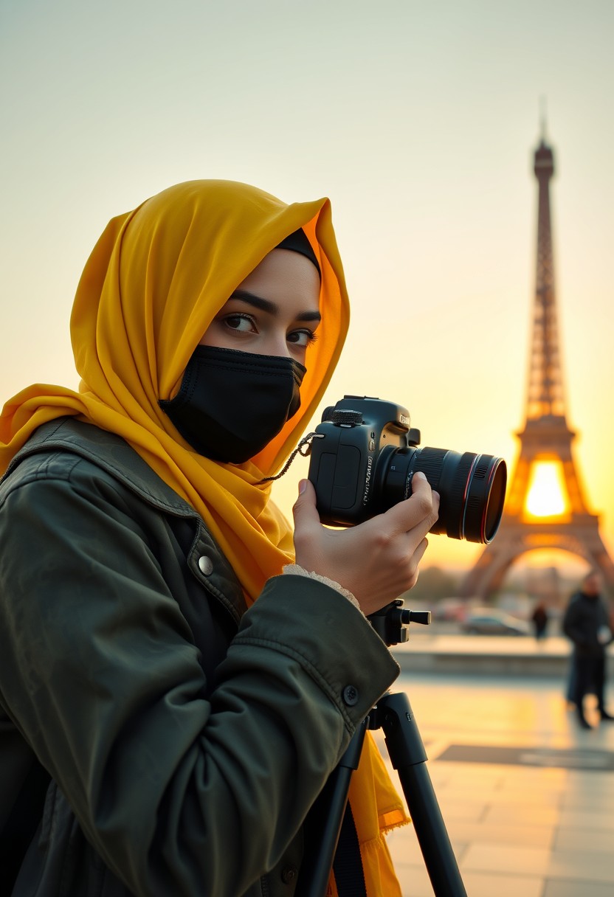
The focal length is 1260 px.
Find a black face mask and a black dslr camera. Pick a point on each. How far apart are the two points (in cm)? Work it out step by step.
Black face mask: pixel (235, 401), depth ~ 112.6 cm
Black dslr camera: pixel (390, 465), depth ~ 115.3 cm
Gap across the image ~ 15.2 cm
Depth gap = 115.3 - 112.6 = 2.7 cm
Distance = sqrt(gap across the image**2 + depth gap**2) = sqrt(15.2**2 + 2.7**2) = 15.4 cm
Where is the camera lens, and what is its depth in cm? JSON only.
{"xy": [453, 487], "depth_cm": 113.2}
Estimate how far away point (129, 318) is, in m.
1.153
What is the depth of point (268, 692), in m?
0.914
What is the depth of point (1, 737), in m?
0.957
